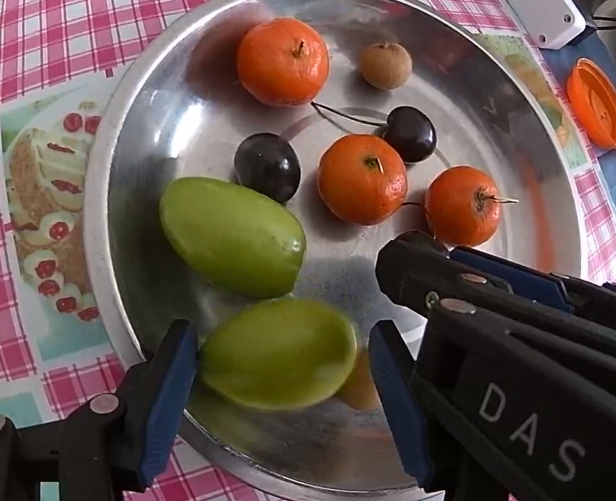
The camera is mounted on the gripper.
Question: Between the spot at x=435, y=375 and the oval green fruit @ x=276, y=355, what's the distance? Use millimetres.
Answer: Approx. 46 millimeters

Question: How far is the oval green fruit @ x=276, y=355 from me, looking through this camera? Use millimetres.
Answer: Approx. 103 millimeters

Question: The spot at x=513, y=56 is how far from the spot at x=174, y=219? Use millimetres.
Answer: Approx. 269 millimeters

